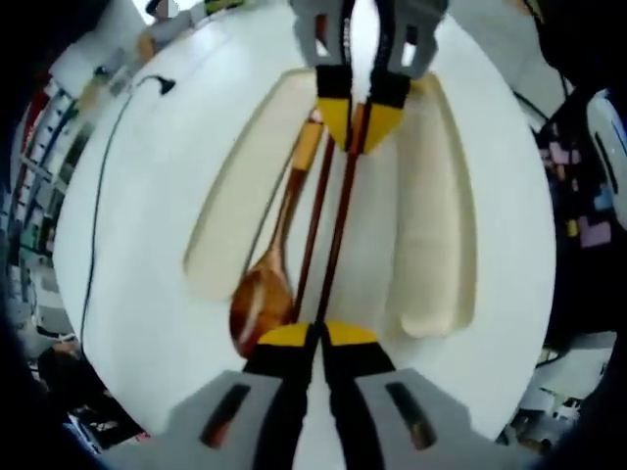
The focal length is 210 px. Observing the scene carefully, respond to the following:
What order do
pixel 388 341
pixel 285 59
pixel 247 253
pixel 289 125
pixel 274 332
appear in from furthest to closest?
pixel 285 59
pixel 289 125
pixel 247 253
pixel 388 341
pixel 274 332

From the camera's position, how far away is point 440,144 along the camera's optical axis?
0.140 m

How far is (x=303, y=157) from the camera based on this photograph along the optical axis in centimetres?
14.0

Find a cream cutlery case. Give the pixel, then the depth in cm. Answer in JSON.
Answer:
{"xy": [430, 225], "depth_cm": 12.4}

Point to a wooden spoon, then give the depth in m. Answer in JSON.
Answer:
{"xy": [261, 299], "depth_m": 0.114}

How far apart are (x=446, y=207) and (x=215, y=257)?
0.171 m

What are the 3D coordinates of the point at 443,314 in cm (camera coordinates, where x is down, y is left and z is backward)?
(5.4, -8.1, -10.8)

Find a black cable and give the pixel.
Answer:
(99, 196)

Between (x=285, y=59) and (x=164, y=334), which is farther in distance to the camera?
(x=285, y=59)

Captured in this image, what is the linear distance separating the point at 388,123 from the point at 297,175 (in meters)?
0.070

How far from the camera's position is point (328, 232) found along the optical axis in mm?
132

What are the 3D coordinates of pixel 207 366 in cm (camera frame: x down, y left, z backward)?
(10.3, 8.6, -11.5)

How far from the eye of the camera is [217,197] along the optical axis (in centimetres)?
14.7

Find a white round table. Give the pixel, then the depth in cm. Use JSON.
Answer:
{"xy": [147, 244], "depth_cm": 14.6}

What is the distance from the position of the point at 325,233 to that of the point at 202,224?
0.097 meters

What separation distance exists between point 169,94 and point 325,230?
0.365m

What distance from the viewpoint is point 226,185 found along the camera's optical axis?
0.149m

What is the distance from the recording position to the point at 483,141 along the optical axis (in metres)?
0.139

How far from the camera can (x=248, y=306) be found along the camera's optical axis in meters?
0.112

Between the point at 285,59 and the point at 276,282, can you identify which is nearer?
the point at 276,282

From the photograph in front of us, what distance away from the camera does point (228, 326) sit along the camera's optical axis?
0.362 feet
